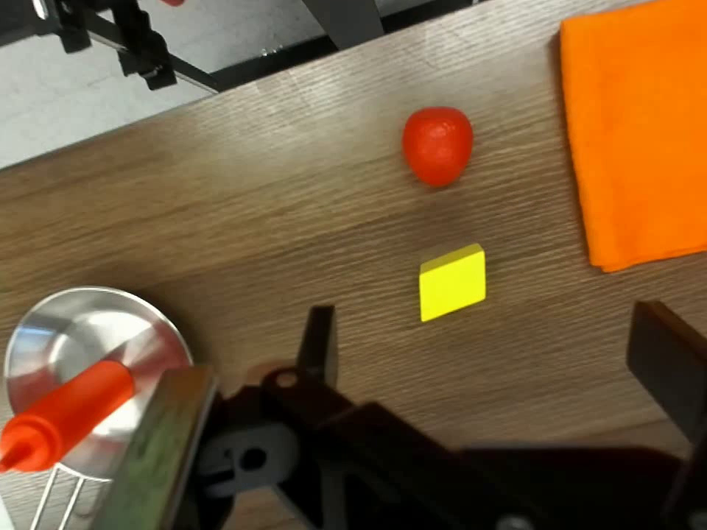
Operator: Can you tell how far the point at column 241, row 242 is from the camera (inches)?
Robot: The depth is 15 in.
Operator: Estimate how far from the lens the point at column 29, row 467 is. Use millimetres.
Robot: Around 320 mm.
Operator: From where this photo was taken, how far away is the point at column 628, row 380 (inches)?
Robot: The depth is 14 in.
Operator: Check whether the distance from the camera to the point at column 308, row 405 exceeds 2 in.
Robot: Yes
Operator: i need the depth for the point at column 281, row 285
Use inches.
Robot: It's 15 in away.
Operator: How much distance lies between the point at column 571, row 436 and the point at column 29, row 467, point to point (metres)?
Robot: Somewhere around 0.33 m.
